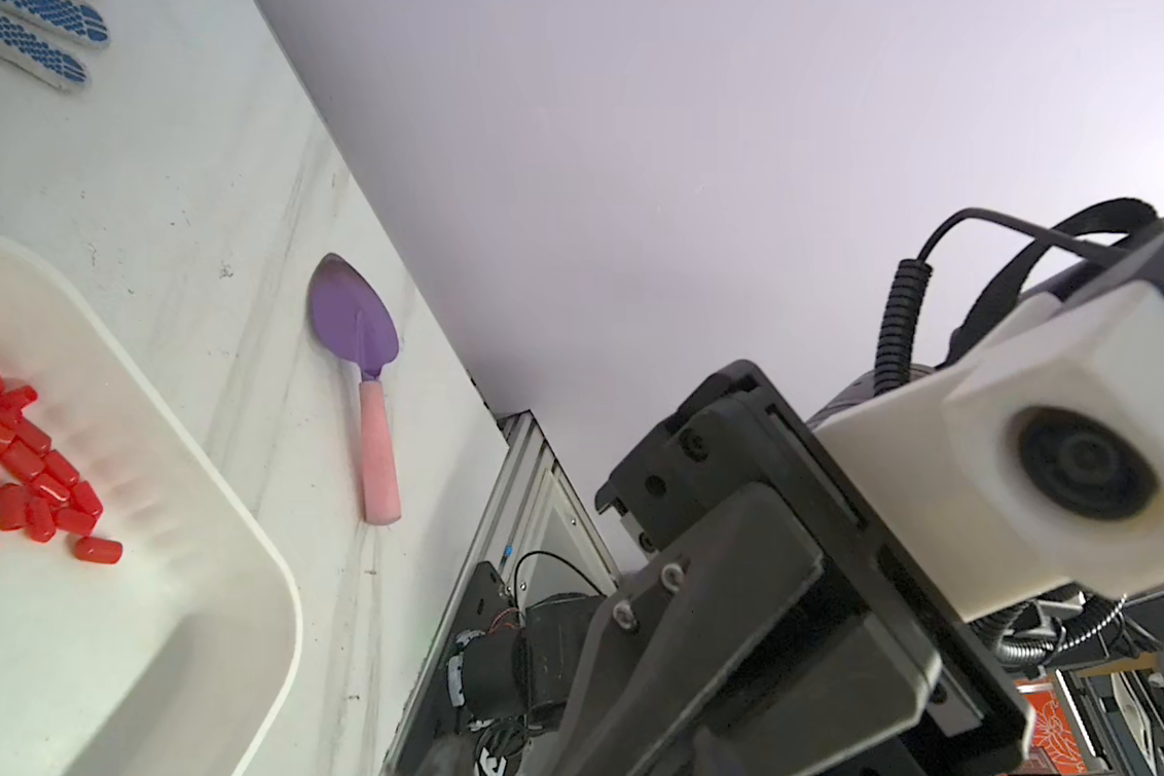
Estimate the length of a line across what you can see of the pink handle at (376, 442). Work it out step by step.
Physical span ≈ 10.5 cm
Edge pixels: (370, 379), (384, 524)
Span in pixels = sqrt((384 - 370)^2 + (524 - 379)^2) = 146 px
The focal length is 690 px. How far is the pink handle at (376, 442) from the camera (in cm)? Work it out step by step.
Distance = focal length * physical span / span in pixels = 690 * 10.5 / 146 = 49.6 cm
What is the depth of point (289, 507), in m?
0.464
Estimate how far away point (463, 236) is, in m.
0.719
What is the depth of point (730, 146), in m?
0.629
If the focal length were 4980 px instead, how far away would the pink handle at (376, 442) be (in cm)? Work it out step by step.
Distance = focal length * physical span / span in pixels = 4980 * 10.5 / 146 = 358.2 cm
